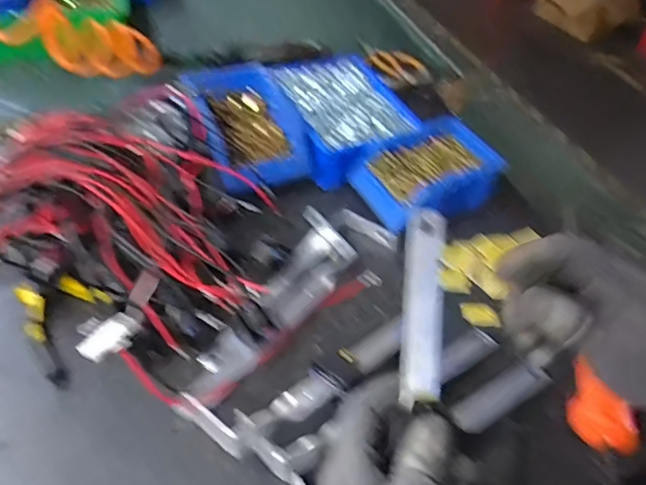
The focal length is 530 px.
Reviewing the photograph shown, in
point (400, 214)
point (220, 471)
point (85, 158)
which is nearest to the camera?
point (220, 471)

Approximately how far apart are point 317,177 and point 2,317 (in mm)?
375

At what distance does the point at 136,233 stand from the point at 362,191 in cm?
27.1

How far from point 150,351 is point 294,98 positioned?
38.7cm

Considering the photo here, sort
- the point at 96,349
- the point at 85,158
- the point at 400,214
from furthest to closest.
the point at 400,214 > the point at 85,158 > the point at 96,349

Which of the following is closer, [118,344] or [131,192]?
[118,344]

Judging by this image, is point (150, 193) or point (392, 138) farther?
point (392, 138)

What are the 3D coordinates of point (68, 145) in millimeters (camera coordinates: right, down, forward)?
(-259, -99, 543)

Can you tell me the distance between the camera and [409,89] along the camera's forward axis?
0.82 metres

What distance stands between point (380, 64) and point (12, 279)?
0.64 metres

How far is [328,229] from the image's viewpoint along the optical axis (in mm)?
591

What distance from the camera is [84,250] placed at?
1.707ft

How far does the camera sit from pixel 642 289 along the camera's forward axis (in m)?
0.31

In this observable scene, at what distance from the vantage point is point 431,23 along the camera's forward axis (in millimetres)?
2599

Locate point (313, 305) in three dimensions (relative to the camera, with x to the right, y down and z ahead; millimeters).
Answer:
(-10, 66, 557)

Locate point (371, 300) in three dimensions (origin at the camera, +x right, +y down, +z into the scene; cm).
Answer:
(5.0, 6.0, 55.2)

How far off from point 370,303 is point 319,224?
108 mm

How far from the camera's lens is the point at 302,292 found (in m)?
0.55

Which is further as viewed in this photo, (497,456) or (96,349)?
(497,456)

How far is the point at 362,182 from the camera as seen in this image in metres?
0.65

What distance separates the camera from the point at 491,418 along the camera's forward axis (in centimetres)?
50.7

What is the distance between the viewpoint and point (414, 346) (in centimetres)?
34.0

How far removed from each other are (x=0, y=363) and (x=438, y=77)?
0.74m
